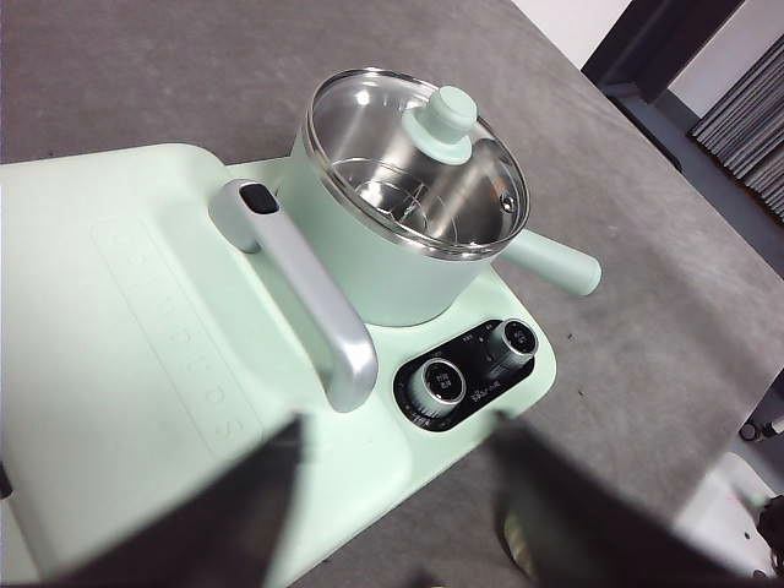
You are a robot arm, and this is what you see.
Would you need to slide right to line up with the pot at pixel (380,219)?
No
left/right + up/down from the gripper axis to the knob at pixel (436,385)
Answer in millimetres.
Move the gripper 21 millimetres right and 102 millimetres down.
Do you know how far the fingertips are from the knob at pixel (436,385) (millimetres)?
It measures 224 millimetres.
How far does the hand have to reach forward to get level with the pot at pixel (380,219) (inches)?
Looks like 7.7 inches.
